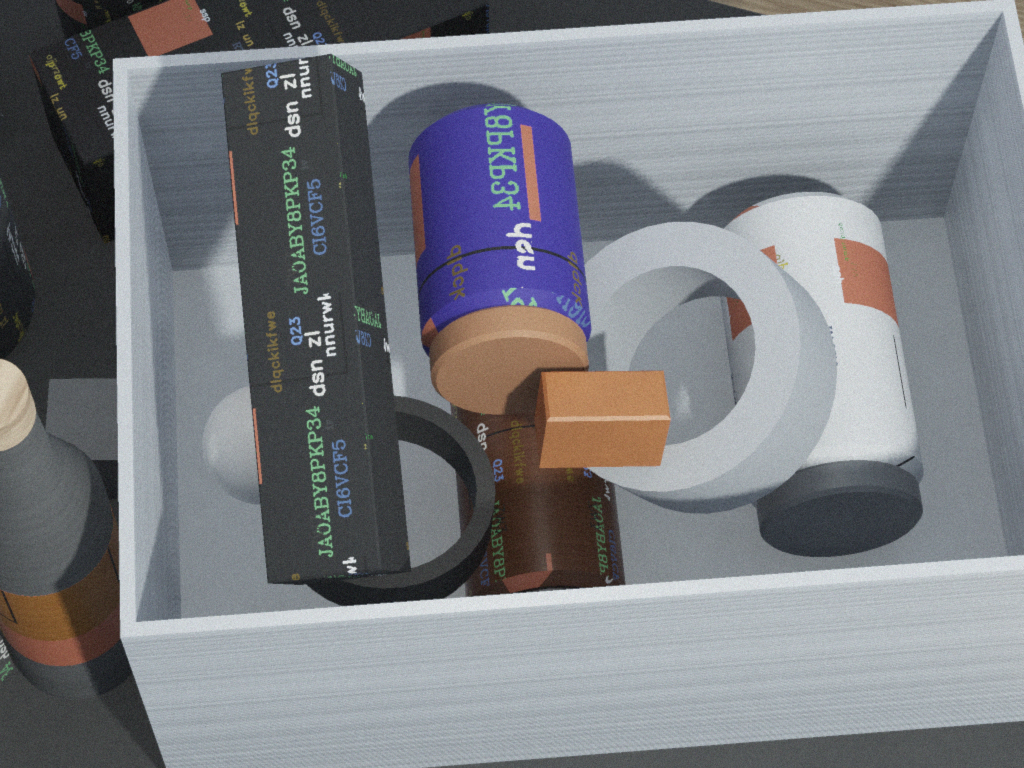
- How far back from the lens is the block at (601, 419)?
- Roughly 1014 millimeters.
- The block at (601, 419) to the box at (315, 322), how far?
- Roughly 119 millimeters.
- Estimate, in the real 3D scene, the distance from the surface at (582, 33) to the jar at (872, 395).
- Roughly 199 millimeters.
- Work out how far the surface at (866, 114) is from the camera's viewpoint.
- Roughly 1149 millimeters.
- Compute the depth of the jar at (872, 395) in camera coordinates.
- Roughly 1107 millimeters.
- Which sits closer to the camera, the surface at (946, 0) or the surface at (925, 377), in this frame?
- The surface at (925, 377).
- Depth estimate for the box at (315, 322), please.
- Roughly 991 millimeters.
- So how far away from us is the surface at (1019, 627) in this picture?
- Roughly 1021 millimeters.
